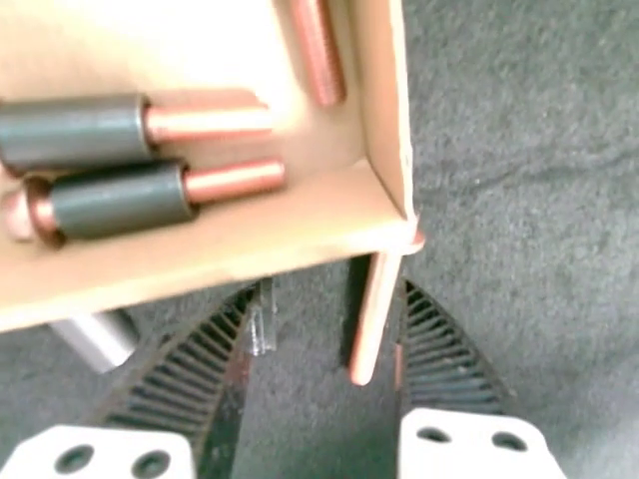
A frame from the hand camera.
### Is it the case that the spot at (308, 118) lies farther from the camera than the spot at (460, 378)?
Yes

### How much distance separates the camera from the spot at (348, 359)? Give it in cm. Just the number.
16.4

### Which one is farther, camera-wise: the spot at (437, 46) or the spot at (94, 455)?
spot at (437, 46)

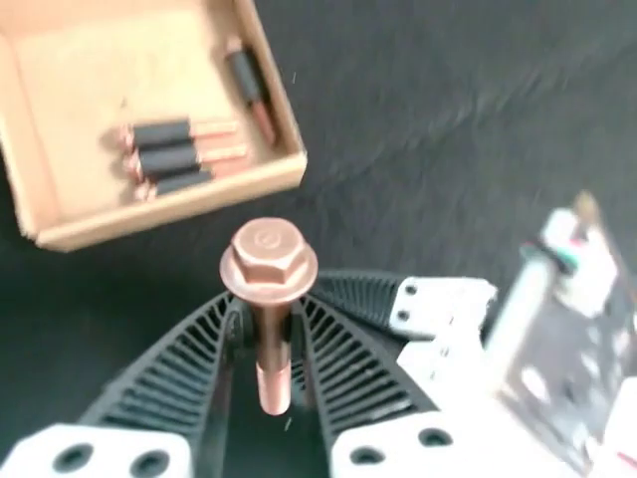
### How much distance separates the camera from the spot at (430, 265)? Give it in cm. Just the number.
29.6

### Which one is farther, camera-wise: the spot at (505, 37) or the spot at (239, 324)?
spot at (505, 37)

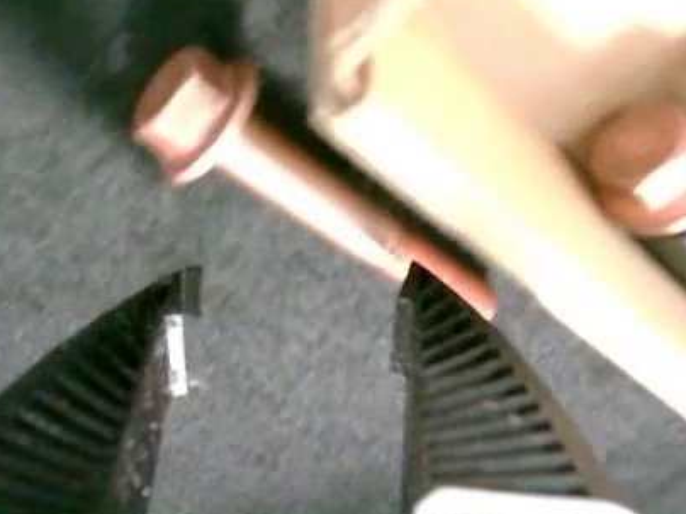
### How much distance separates the camera from the spot at (605, 4)? Give it in cm. Just the number.
12.9

### Which one is farther, camera-wise: the spot at (55, 265) or the spot at (165, 58)?
spot at (55, 265)

